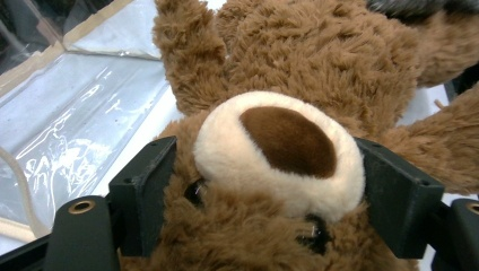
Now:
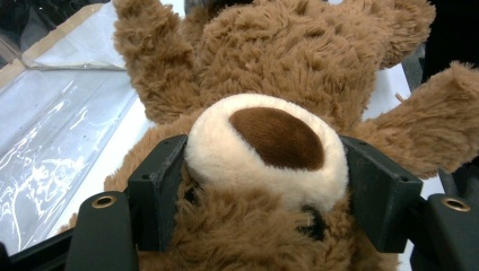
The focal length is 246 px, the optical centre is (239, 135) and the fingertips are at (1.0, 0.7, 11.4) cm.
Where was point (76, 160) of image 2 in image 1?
[106, 144]
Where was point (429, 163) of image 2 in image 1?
[470, 177]
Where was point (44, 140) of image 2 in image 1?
[78, 121]
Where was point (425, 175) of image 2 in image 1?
[465, 190]
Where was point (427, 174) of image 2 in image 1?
[467, 189]
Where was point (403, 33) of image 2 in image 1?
[451, 50]
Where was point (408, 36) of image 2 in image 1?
[456, 55]
